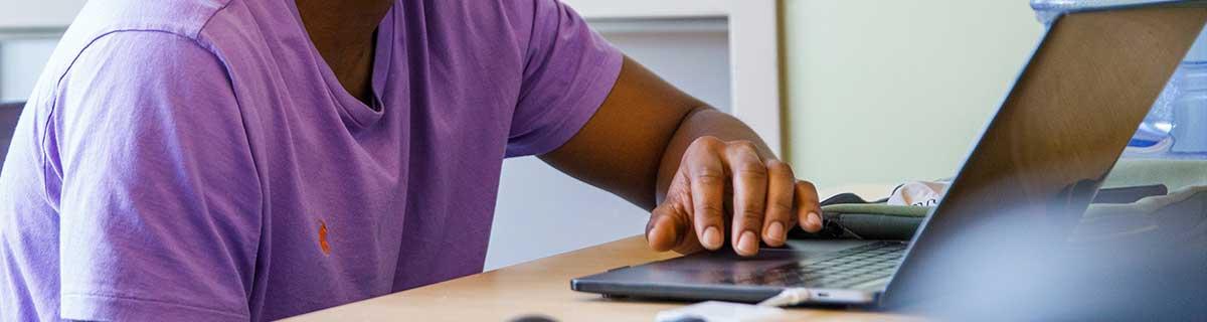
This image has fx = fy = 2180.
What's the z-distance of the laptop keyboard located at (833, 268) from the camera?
I'd estimate 51.2 in.
